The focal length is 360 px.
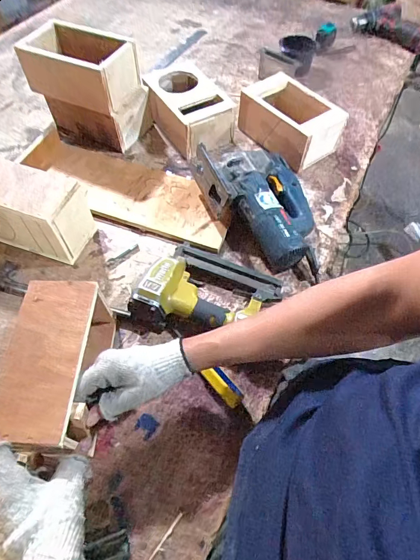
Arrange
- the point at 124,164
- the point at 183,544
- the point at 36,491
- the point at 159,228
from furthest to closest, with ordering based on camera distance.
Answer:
1. the point at 124,164
2. the point at 159,228
3. the point at 183,544
4. the point at 36,491

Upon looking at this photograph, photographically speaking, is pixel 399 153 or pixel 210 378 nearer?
pixel 210 378

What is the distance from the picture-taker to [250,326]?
0.413 meters

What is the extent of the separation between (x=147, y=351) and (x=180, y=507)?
193 mm

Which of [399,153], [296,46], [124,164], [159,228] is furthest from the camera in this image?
[399,153]

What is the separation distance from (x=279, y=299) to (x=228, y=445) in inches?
8.84

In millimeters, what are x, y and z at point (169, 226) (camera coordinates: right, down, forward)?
(-74, -98, 651)

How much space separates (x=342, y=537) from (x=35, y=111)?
3.163ft

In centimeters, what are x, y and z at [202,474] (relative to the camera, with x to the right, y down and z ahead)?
(-1.0, 24.6, 45.4)

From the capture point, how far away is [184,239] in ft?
2.082

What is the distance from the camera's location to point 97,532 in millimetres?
420

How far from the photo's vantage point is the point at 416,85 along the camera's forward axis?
1.962 metres

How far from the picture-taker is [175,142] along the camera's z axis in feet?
2.523

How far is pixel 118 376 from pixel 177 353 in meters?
0.073

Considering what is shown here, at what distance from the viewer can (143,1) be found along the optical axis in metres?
1.139

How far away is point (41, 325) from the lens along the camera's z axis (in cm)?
43.3

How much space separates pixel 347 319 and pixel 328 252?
0.277 m

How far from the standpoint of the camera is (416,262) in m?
0.346

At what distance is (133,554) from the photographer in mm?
412

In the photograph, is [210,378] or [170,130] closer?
[210,378]

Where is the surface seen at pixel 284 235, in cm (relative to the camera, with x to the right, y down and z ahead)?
(11.8, -7.0, 56.8)

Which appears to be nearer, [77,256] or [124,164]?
[77,256]

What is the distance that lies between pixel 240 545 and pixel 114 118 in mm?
718
